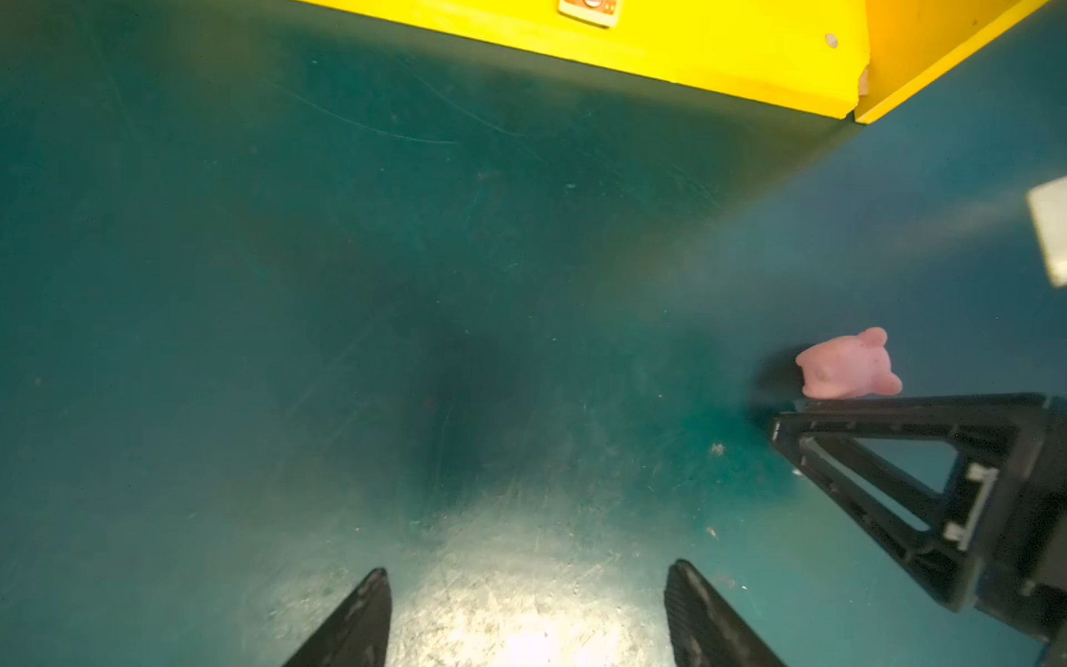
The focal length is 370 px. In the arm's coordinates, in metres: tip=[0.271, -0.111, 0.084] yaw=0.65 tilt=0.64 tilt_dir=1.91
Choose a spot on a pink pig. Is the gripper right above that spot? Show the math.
Pink pig: at (846, 364)
Going straight down, the gripper lands at: (484, 514)
Offset right in the picture ≈ 0.181 m
Offset up in the picture ≈ 0.062 m
Picture right, in the arm's axes = (cos(yaw), sin(yaw)) = (cos(0.65), sin(0.65)) = (0.796, 0.605)
Picture up, in the arm's axes = (-sin(yaw), cos(yaw)) = (-0.605, 0.796)
Move = offset right · picture right + offset up · picture up = 0.181 · (0.796, 0.605) + 0.062 · (-0.605, 0.796) = (0.107, 0.159) m
Goal = tip + move = (0.271, -0.111) + (0.107, 0.159) = (0.378, 0.048) m
Length of the move = √(0.107² + 0.159²) = 0.192 m
Lined up (within 0.02 m)? 0.192 ≥ 0.02, so no
